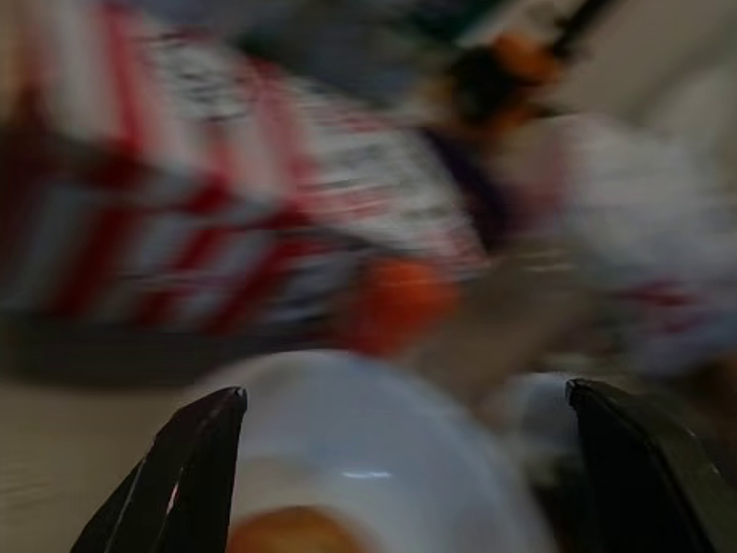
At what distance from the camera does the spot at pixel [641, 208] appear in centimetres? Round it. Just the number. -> 44
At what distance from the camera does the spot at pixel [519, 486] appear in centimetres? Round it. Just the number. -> 29
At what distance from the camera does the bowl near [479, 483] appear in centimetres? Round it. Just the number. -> 25
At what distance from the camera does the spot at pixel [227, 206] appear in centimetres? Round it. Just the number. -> 23
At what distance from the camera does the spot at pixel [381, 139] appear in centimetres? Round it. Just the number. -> 32
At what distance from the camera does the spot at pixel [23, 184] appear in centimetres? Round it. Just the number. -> 20
